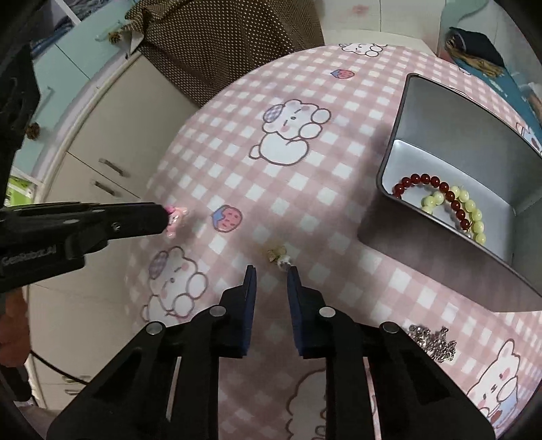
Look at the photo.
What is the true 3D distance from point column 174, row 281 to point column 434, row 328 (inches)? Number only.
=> 7.7
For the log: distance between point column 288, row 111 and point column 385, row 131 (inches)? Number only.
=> 3.6
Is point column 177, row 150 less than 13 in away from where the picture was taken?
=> yes
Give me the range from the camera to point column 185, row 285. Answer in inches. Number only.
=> 5.9
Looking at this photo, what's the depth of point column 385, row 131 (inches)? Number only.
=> 5.7
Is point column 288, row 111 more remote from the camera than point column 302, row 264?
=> yes
